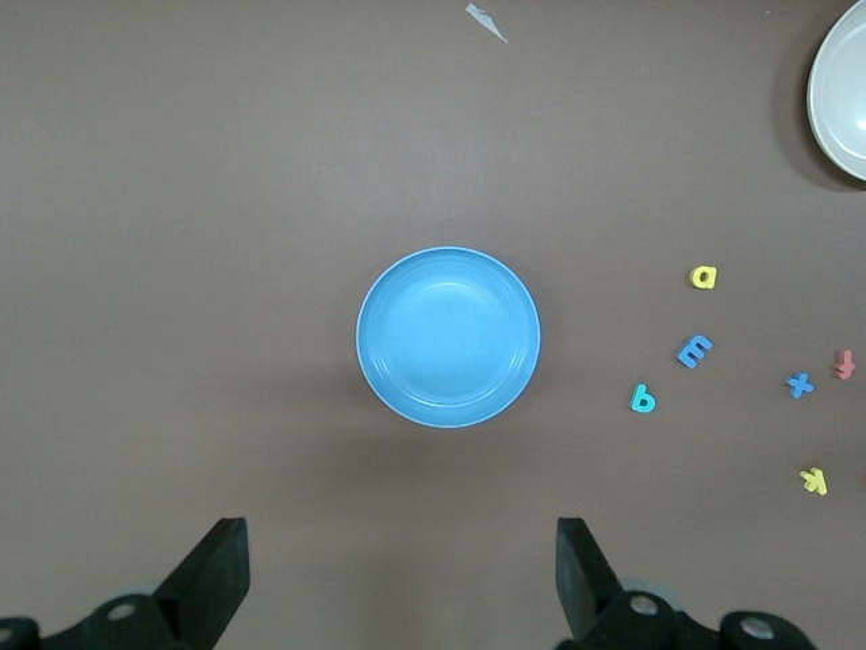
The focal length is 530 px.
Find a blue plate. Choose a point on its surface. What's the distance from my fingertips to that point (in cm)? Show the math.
Where the fingertips would meet: at (404, 529), depth ≈ 16.4 cm
Blue plate: at (449, 331), depth ≈ 58.1 cm
Forward = object depth - fingertip depth = 58.1 - 16.4 = 41.7 cm
Right of the fingertips ≈ 2.4 cm
Down from the fingertips ≈ -6.2 cm
Total distance = sqrt(forward^2 + right^2 + down^2) = sqrt(41.7^2 + 2.4^2 + (-6.2)^2) = 42.2 cm
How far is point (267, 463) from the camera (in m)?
0.60
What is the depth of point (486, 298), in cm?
57.6
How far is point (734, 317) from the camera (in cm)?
58.9
